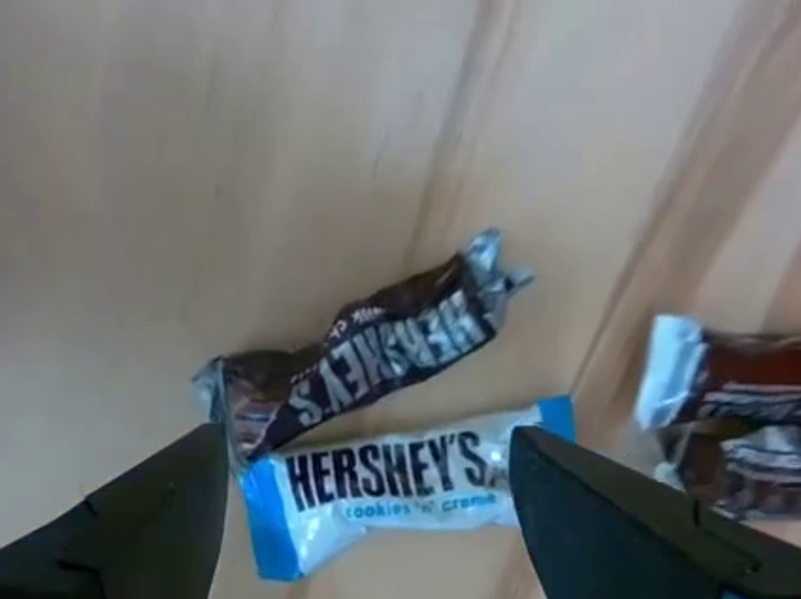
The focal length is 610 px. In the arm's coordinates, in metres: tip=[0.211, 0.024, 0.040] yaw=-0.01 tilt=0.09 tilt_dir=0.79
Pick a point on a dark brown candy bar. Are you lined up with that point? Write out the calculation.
Dark brown candy bar: pixel (426, 321)
Going straight down, the gripper lands at: (353, 391)
Gap right in the image ≈ 0.016 m
Gap up in the image ≈ 0.015 m
Image right, in the arm's axes = (cos(yaw), sin(yaw)) = (cos(-0.01), sin(-0.01)) = (1.000, -0.010)
Image up, in the arm's axes = (-sin(yaw), cos(yaw)) = (0.010, 1.000)
Move = gap right × image right + gap up × image up = 0.016 × (1.000, -0.010) + 0.015 × (0.010, 1.000) = (0.016, 0.015) m
Goal = tip + move = (0.211, 0.024) + (0.016, 0.015) = (0.227, 0.039) m
Length of the move = √(0.016² + 0.015²) = 0.022 m
Lined up (within 0.02 m)? 0.022 ≥ 0.02, so no
